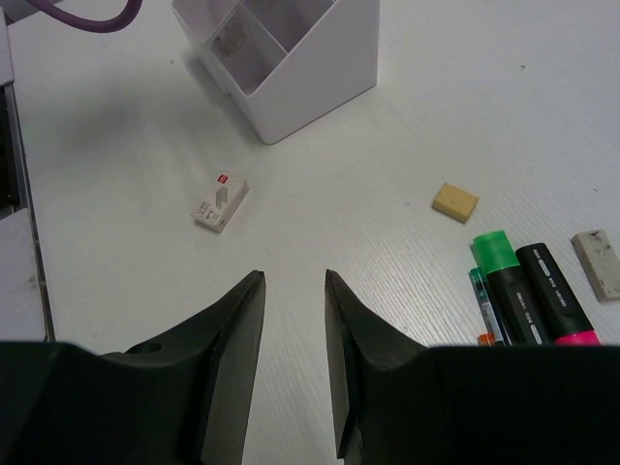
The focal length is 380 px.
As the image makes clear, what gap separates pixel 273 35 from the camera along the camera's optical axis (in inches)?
15.80

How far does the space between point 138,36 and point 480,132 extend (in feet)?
1.517

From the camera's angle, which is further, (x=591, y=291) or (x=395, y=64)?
(x=395, y=64)

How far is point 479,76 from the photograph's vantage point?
1.292ft

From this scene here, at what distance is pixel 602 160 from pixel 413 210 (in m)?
0.173

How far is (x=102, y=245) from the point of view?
1.243 ft

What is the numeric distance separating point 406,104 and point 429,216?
0.436ft

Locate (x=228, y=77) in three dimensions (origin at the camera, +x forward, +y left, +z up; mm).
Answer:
(359, 78, 153)

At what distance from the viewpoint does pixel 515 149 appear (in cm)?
35.1

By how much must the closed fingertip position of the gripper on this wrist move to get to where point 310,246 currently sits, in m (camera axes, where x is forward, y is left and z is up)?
(0.193, -0.006, 0.009)

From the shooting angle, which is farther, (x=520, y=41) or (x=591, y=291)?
(x=520, y=41)

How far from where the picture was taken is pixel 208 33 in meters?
0.459

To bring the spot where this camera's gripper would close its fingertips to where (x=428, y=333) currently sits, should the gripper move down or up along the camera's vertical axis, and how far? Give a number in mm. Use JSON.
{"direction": "down", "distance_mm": 58}

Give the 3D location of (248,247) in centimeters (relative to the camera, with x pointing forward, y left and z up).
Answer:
(35.2, 5.7, -0.9)

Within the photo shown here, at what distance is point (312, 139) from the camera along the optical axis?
393mm

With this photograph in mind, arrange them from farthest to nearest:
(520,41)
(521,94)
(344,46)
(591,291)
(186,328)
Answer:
(520,41), (521,94), (344,46), (591,291), (186,328)

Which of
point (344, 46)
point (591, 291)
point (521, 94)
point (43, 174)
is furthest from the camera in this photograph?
point (43, 174)

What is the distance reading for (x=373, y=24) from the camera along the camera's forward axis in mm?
340

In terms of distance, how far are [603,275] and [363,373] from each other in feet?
1.032

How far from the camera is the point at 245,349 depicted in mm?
109

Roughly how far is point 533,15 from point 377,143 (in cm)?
24.1

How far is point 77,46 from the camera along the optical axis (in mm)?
527

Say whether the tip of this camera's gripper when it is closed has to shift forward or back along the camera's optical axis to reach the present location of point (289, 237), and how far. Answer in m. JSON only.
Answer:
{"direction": "forward", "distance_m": 0.200}

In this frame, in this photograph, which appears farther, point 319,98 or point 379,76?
point 379,76

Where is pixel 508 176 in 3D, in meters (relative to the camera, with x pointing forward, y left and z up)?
(0.341, -0.179, 0.056)

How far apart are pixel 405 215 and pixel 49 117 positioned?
1.490ft

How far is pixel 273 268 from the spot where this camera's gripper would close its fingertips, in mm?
192
